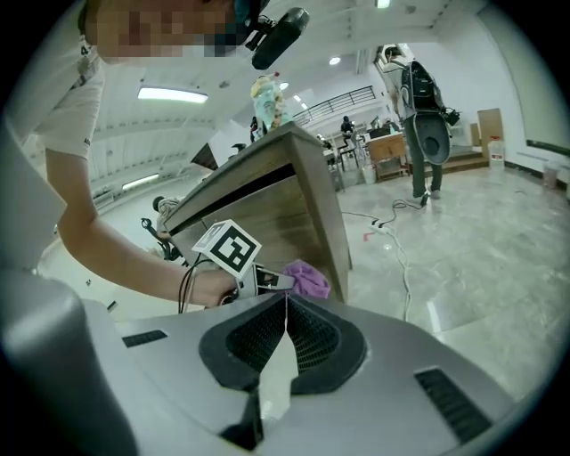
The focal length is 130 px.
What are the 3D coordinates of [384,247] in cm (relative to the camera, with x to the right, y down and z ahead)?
(69.6, 13.5, 82.0)

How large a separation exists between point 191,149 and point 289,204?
5150 millimetres

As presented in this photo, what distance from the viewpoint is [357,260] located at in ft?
2.757

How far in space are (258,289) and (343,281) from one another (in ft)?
0.936

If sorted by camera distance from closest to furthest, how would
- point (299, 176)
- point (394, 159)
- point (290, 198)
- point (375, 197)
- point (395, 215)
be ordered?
point (299, 176) < point (290, 198) < point (395, 215) < point (375, 197) < point (394, 159)

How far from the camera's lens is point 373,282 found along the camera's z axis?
63.6 cm

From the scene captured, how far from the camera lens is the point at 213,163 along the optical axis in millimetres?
4392

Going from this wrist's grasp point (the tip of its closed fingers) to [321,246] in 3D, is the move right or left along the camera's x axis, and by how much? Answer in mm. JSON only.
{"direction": "right", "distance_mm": 87}

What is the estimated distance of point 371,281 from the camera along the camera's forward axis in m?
0.644

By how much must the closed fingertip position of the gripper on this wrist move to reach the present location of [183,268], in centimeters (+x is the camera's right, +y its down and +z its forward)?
(-15.4, 1.1, 7.3)

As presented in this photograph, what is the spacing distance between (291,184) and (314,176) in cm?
6.7

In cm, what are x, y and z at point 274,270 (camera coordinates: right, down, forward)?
(-3.1, 12.9, 39.8)

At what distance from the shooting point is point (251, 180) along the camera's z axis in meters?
0.276

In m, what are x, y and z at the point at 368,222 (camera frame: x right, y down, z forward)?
(0.797, -0.055, 1.176)

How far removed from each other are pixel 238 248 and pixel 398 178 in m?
2.843

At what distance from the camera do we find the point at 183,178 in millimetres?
4521

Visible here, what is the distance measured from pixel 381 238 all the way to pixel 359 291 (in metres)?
0.513

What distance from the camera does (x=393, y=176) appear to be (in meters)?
2.018

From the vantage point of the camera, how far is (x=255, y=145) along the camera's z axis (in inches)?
9.08

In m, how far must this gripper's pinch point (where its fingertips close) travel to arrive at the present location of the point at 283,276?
0.146

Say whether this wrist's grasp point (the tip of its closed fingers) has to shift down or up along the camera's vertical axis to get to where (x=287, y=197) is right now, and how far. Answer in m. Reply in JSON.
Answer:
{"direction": "up", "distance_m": 0.115}

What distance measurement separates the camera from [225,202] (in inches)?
13.46

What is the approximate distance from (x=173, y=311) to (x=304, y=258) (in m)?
1.723

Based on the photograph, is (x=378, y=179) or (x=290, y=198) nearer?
(x=290, y=198)

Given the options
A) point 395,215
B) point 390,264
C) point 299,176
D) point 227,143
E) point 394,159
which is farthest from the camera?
point 227,143

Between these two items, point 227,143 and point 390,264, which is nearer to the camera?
point 390,264

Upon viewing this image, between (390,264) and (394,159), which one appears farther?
(394,159)
